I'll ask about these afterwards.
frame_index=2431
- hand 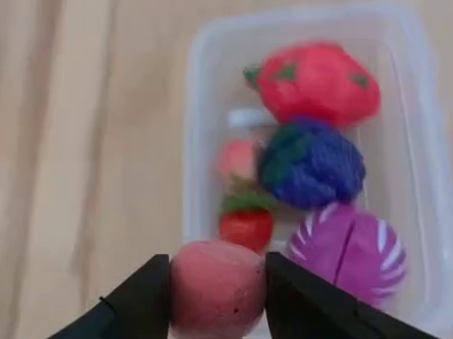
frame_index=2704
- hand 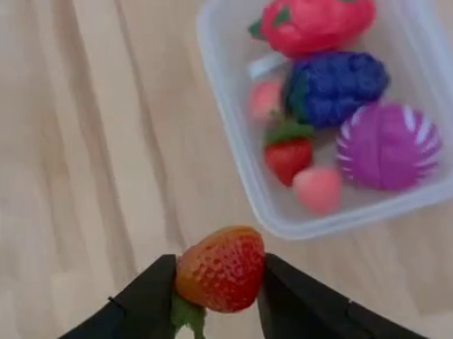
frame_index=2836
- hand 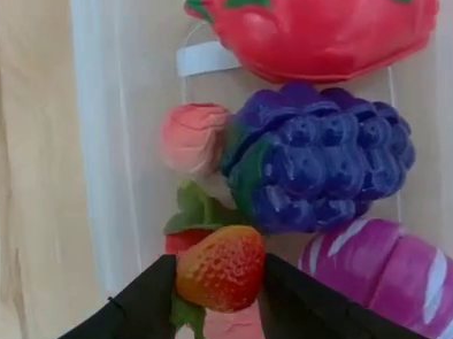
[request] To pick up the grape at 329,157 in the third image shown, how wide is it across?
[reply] The grape at 329,157 in the third image shown has a width of 4.2 centimeters.
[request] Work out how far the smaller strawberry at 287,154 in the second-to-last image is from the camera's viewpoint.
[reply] From where the picture was taken, the smaller strawberry at 287,154 in the second-to-last image is about 23.7 centimeters away.
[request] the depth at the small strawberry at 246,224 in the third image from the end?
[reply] The camera depth at the small strawberry at 246,224 in the third image from the end is 20.0 centimeters.
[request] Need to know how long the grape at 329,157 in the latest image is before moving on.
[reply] The span of the grape at 329,157 in the latest image along its longest direction is 6.3 centimeters.
